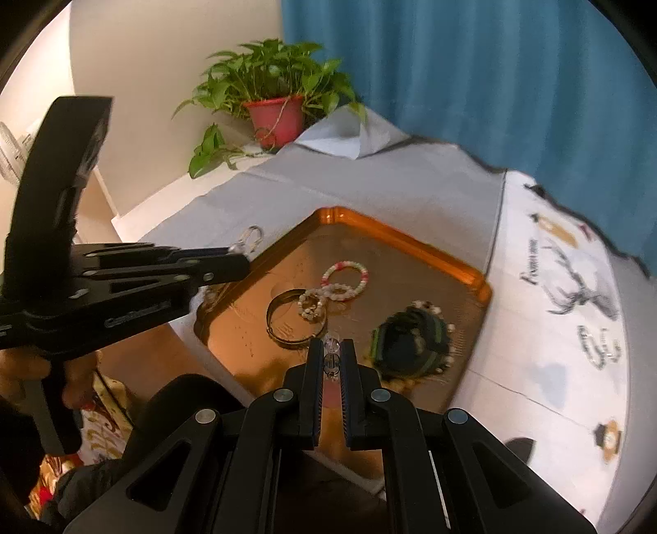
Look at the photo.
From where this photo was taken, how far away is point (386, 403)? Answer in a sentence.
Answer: Its depth is about 7.4 cm.
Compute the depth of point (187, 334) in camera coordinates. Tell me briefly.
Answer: Somewhere near 24.4 cm.
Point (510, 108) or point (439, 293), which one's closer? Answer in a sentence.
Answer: It's point (439, 293).
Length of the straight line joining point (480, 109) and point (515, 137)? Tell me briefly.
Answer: approx 10.7 cm
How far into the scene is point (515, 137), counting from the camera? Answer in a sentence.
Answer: I'd say 40.1 cm.
